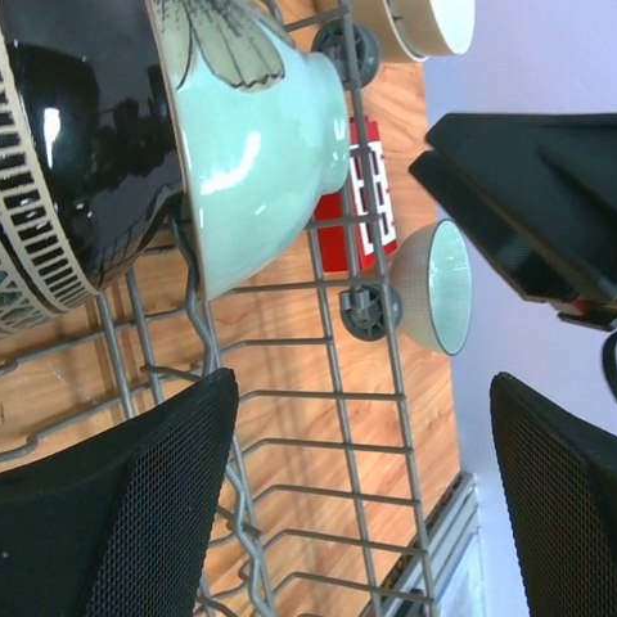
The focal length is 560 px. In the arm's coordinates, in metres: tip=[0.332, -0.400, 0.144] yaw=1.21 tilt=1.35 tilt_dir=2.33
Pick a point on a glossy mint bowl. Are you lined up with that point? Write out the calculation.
Glossy mint bowl: at (256, 90)
Spot straight below the gripper: (50, 389)
Error right in the image ≈ -0.018 m, ignoring height (the point only appears right of the landing spot because of the viewpoint)
Error up in the image ≈ 0.085 m
Image right, in the arm's axes = (cos(yaw), sin(yaw)) = (cos(1.21), sin(1.21)) = (0.353, 0.936)
Image up, in the arm's axes = (-sin(yaw), cos(yaw)) = (-0.936, 0.353)
Move = error right × image right + error up × image up = -0.018 × (0.353, 0.936) + 0.085 × (-0.936, 0.353) = (-0.086, 0.013) m
New position = tip + move = (0.332, -0.400) + (-0.086, 0.013) = (0.246, -0.387) m
Distance to move = √((-0.086)² + 0.013²) = 0.087 m
Lined up (within 0.02 m)? 0.087 ≥ 0.02, so no
